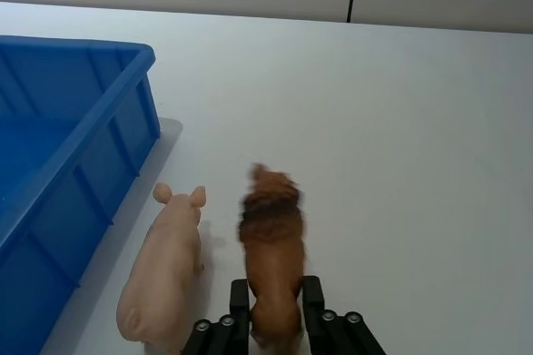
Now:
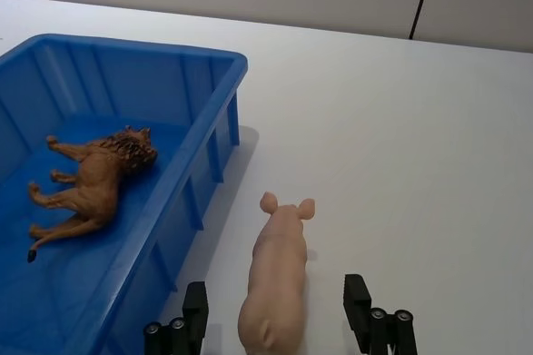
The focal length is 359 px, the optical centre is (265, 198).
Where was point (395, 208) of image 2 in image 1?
[310, 190]
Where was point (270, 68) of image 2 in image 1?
[201, 59]
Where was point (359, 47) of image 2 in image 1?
[294, 33]
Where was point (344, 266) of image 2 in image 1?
hidden
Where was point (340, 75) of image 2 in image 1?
[271, 62]
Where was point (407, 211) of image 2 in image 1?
[321, 192]
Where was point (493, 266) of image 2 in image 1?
[399, 241]
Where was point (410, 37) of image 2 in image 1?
[347, 20]
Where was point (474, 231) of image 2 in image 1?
[385, 207]
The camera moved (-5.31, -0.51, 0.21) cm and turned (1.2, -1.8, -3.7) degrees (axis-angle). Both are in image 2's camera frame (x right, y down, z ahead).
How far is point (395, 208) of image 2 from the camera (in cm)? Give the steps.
In image 1: (310, 190)
Lens distortion: small
Without the rotation = (310, 190) rotated by (-1.2, 1.8, 3.7) degrees = (322, 201)
Disparity in x = 322 − 395 = -73 px
Pixels from centre = 322 − 265 = 57 px
Depth = (focal length × move right − pixels from centre × move ahead) ÷ disparity = (359 × (-5.31) − 57 × 0.21) ÷ (-73) = (-1906.29 − 11.97) ÷ (-73) = -1918.26 ÷ (-73) = 26.3 cm
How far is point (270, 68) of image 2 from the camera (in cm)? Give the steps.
In image 1: (201, 59)
Lens distortion: small
Without the rotation = (201, 59) rotated by (-1.2, 1.8, 3.7) degrees = (222, 65)
Disparity in x = 222 − 270 = -48 px
Pixels from centre = 222 − 265 = -43 px
Depth = (focal length × move right − pixels from centre × move ahead) ÷ disparity = (359 × (-5.31) − (-43) × 0.21) ÷ (-48) = (-1906.29 − (-9.03)) ÷ (-48) = -1897.26 ÷ (-48) = 39.5 cm
